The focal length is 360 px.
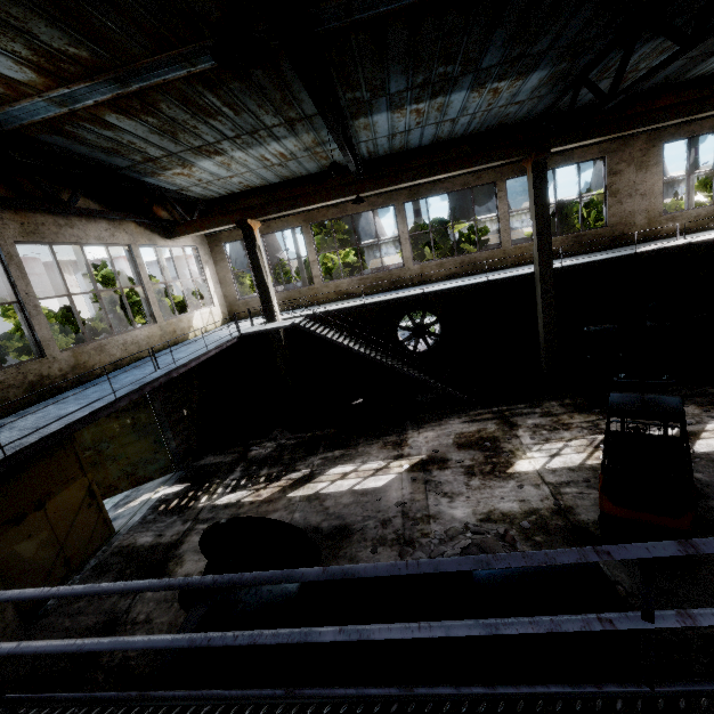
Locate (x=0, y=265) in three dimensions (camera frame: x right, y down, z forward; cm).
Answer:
(-771, -199, 786)

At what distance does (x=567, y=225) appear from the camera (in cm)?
2967

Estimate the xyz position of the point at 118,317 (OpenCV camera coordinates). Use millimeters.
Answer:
(-27427, -4528, 41798)

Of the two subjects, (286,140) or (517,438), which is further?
(286,140)

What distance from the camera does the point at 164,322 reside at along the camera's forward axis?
12.7 meters

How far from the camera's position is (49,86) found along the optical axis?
21.1ft

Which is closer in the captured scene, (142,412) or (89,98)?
(89,98)

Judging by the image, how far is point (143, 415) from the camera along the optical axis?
1182cm

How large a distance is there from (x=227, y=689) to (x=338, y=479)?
8.97 meters

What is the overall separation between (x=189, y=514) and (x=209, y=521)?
0.86 m

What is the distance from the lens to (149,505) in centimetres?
1081

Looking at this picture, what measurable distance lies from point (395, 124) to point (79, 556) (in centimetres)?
1486

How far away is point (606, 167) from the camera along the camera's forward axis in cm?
1412

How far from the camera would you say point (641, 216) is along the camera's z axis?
1443 cm

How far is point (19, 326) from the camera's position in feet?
101

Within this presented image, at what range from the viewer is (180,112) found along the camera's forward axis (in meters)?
8.27

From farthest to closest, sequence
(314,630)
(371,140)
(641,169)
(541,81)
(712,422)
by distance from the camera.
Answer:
(641,169), (371,140), (541,81), (712,422), (314,630)

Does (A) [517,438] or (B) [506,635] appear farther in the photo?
(A) [517,438]

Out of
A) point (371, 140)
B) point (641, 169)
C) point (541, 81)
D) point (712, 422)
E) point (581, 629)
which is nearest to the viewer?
point (581, 629)

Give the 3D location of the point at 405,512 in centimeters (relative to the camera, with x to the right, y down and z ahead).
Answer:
(111, 355, 836)

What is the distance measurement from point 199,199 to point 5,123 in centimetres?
830

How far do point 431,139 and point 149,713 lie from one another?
16.3 meters

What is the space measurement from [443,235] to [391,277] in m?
14.4
